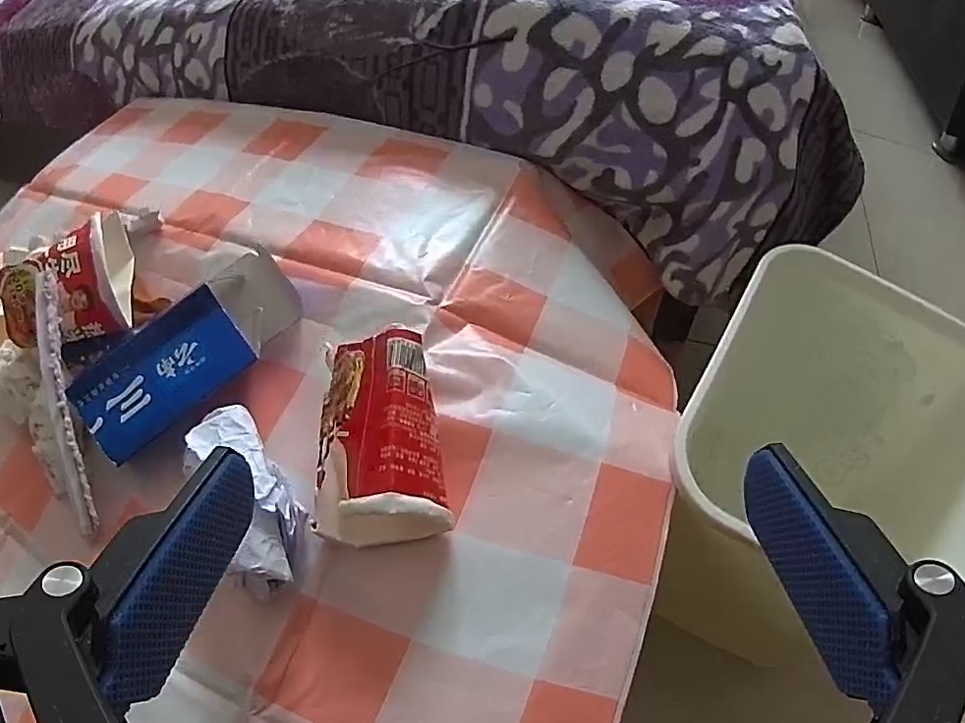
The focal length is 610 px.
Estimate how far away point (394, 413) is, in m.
0.25
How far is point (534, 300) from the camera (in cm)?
37.0
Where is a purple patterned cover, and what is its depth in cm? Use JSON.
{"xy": [587, 10], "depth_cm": 44.4}
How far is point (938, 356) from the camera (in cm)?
35.5
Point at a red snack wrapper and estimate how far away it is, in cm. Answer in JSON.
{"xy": [379, 462], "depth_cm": 24.3}
